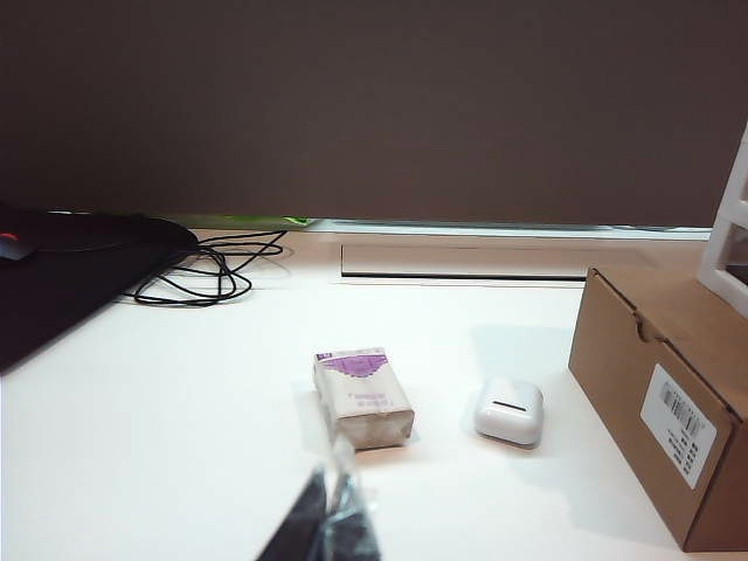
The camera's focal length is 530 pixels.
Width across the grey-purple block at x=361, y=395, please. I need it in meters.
I'd estimate 0.053 meters.
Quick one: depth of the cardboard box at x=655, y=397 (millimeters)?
The camera is 319 millimeters from the cardboard box at x=655, y=397.
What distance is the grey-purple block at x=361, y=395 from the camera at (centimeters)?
Maybe 35.0 centimeters.
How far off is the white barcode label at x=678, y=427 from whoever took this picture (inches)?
Around 11.7 inches.
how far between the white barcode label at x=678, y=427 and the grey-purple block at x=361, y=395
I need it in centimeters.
Around 18.6 centimeters, point to point.
